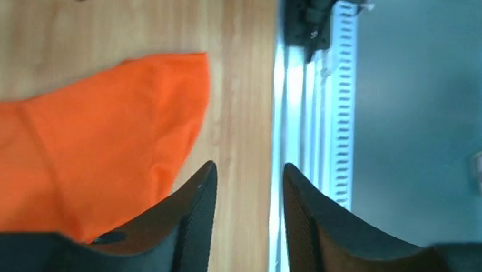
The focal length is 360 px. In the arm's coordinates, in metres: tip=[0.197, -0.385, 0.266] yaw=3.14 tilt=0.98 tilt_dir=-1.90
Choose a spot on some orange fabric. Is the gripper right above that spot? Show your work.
Orange fabric: at (70, 161)
Going straight down, the gripper lands at: (150, 153)
Error right in the picture ≈ -0.074 m
Error up in the picture ≈ -0.007 m
Picture right, in the arm's axes = (cos(yaw), sin(yaw)) = (cos(3.14), sin(3.14)) = (-1.000, 0.002)
Picture up, in the arm's axes = (-sin(yaw), cos(yaw)) = (-0.002, -1.000)
Move = error right × picture right + error up × picture up = -0.074 × (-1.000, 0.002) + (-0.007) × (-0.002, -1.000) = (0.074, 0.007) m
Goal = tip + move = (0.197, -0.385) + (0.074, 0.007) = (0.271, -0.378) m
Distance to move = √(0.074² + 0.007²) = 0.074 m
Lined up (within 0.02 m)? 0.074 ≥ 0.02, so no
